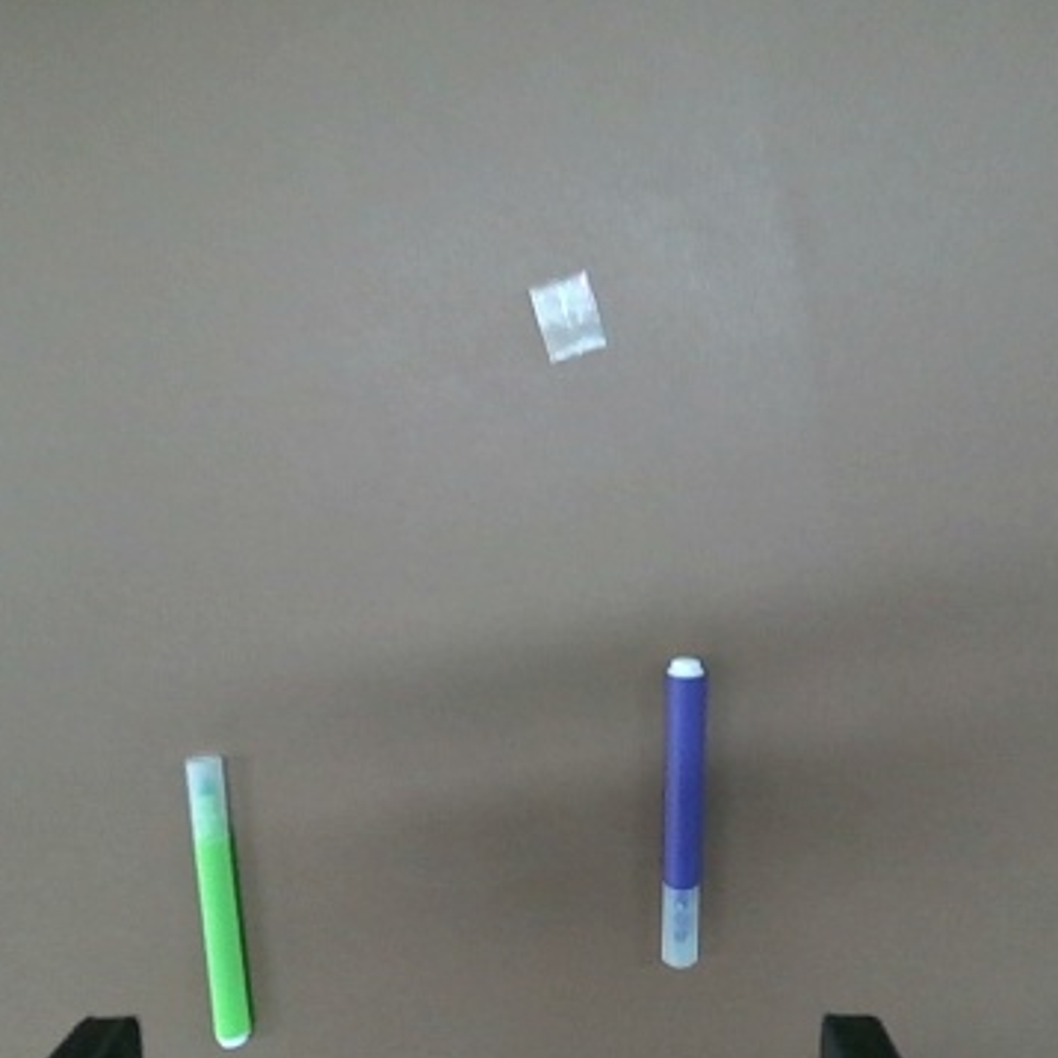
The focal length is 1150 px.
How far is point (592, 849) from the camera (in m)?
0.49
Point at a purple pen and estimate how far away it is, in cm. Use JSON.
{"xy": [684, 811], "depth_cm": 48.0}
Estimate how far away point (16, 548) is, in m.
0.49
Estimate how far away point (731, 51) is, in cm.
43.8
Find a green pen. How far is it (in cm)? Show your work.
Pixel: (220, 905)
Edge pixels: (203, 754), (237, 1048)
Apparent span = √((237 - 203)² + (1048 - 754)²) = 296 px
Physical span ≈ 13.6 cm
Depth = focal length × physical span / apparent span = 1150 × 13.6 / 296 = 52.8 cm
